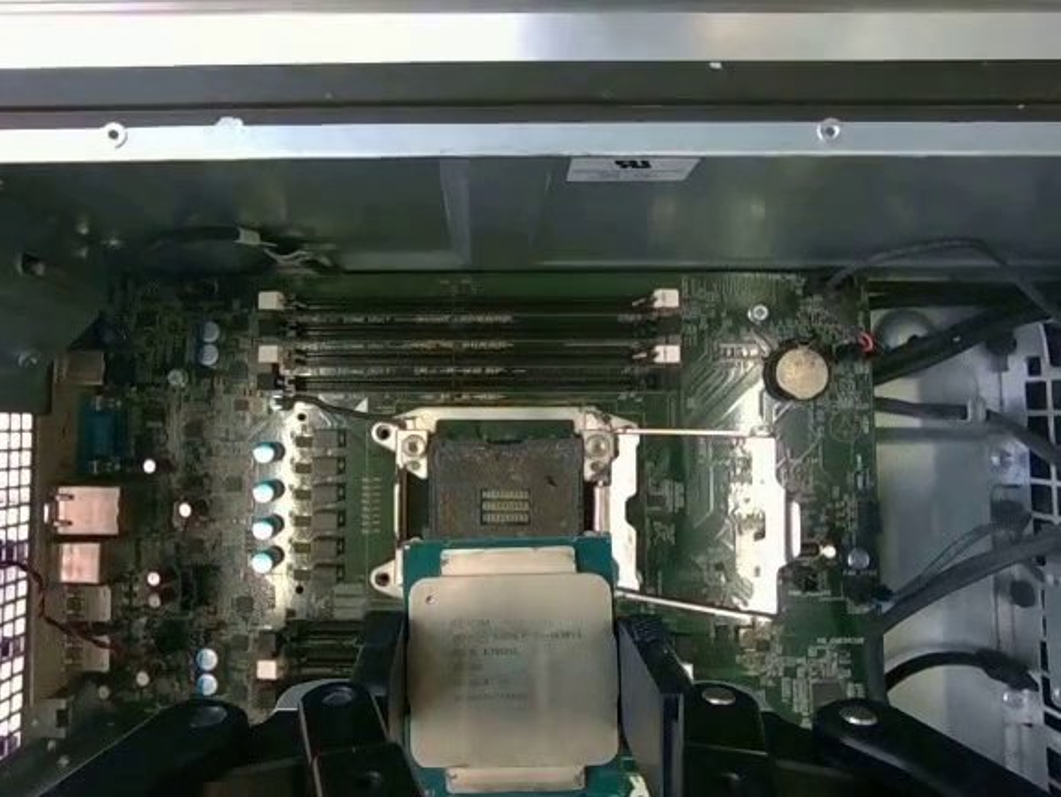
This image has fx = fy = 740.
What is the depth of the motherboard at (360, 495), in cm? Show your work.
Real size ≈ 30.3 cm
Opposite edges: (54, 494), (875, 497)
Size in the image = √((875 − 54)² + (497 − 494)²) = 821 px
Distance from the camera = focal length × real size ÷ size in the image = 740 × 30.3 ÷ 821 = 27.3 cm
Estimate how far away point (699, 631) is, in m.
0.28
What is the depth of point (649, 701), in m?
0.12
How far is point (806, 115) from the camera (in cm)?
14.0
